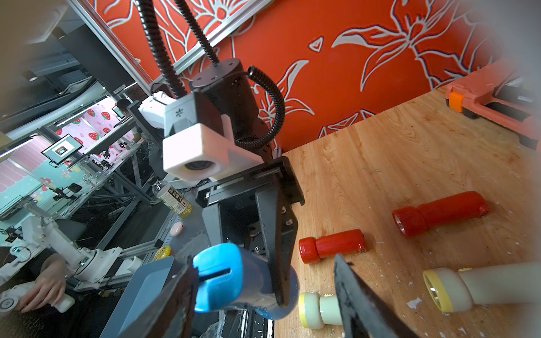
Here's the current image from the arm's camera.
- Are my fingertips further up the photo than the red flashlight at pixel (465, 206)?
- no
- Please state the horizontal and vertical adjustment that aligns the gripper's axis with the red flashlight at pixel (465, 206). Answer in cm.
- right 31.5 cm / down 10.0 cm
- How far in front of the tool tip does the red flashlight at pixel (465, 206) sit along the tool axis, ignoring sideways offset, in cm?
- 18.0 cm
